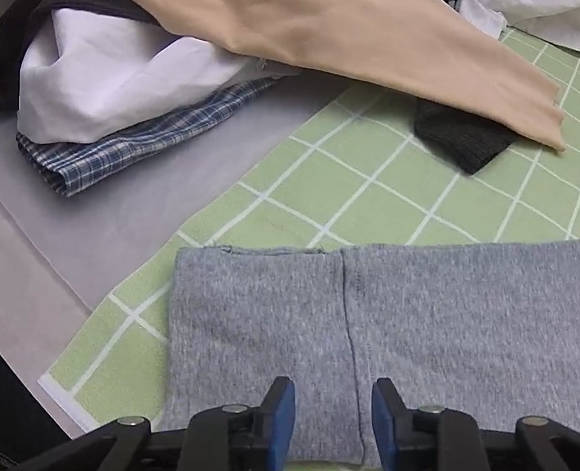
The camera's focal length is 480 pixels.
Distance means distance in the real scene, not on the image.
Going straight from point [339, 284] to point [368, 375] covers 45 mm.
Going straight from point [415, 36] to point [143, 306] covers 237 mm.
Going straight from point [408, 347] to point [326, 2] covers 213 mm.
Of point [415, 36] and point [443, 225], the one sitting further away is point [415, 36].
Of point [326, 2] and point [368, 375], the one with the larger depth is point [326, 2].
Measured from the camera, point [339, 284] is 212 mm away.
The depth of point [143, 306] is 203 mm.
